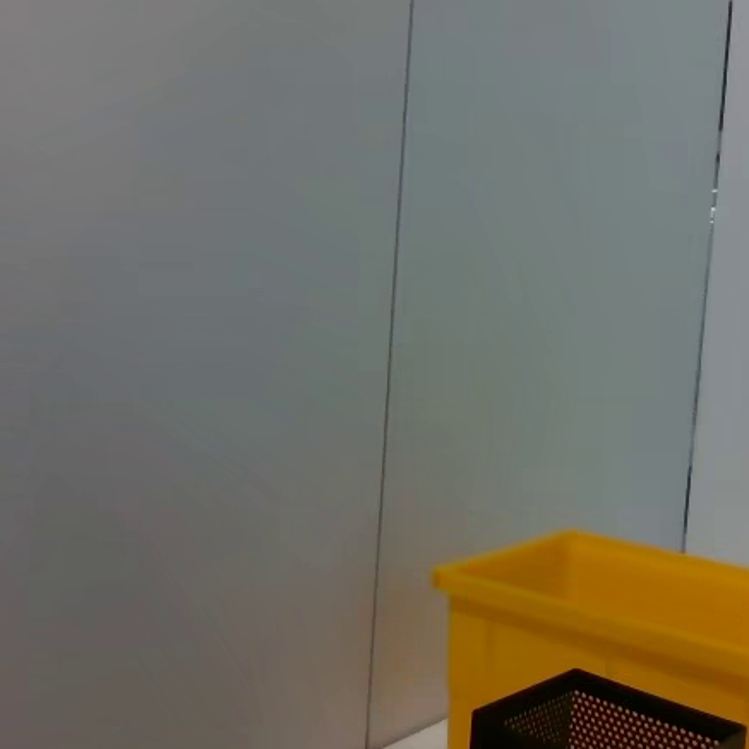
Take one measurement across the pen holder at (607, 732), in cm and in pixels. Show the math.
Actual size ≈ 9.8 cm
Edges: (470, 725), (743, 725)
Apparent size = 743 − 470 = 273 px
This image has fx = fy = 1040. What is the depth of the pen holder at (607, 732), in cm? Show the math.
Depth = focal length × actual size / apparent size = 1040 × 9.8 / 273 = 37.3 cm
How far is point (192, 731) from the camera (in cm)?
48.5
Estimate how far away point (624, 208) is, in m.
0.744
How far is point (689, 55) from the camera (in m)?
0.795
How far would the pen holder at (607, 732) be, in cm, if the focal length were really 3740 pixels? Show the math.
Depth = focal length × actual size / apparent size = 3740 × 9.8 / 273 = 134.3 cm
